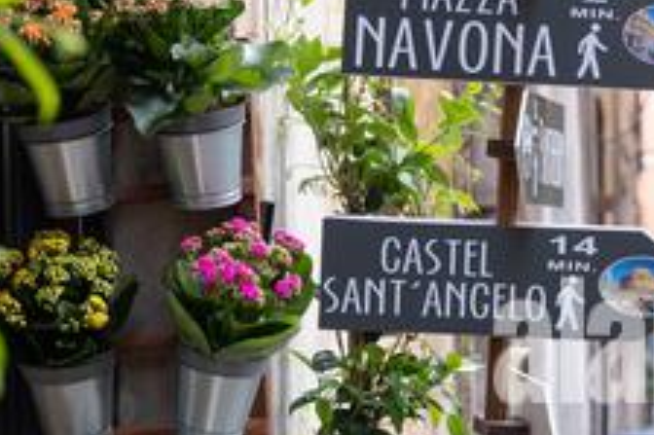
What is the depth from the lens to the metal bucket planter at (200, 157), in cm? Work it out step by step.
Opposite edges: (202, 113), (201, 211)
Physical size parallel to the image plane ≈ 15.7 cm
Size in pixels = √((202 - 201)² + (211 - 113)²) = 98 px
Focal length ≈ 2460 px
Distance = focal length × physical size / size in pixels = 2460 × 15.7 / 98 = 394.1 cm
